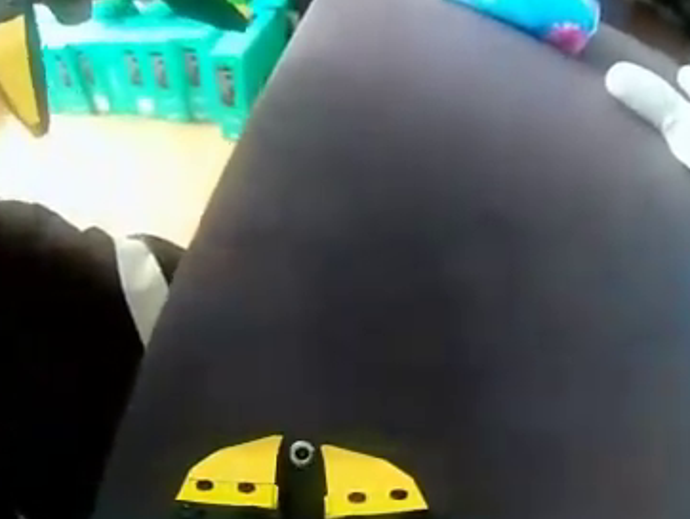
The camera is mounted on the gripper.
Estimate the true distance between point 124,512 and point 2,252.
approx. 0.229 m

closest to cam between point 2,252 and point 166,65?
point 2,252

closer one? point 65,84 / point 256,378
point 256,378

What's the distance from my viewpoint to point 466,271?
approx. 0.166 m

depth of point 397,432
approx. 0.132 m

